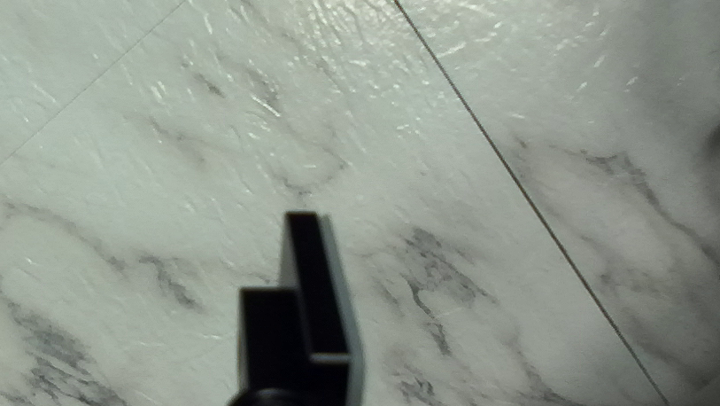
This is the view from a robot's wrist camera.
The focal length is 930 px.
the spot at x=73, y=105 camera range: 31 cm
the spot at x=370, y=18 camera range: 35 cm
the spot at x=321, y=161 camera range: 36 cm
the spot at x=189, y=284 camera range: 35 cm
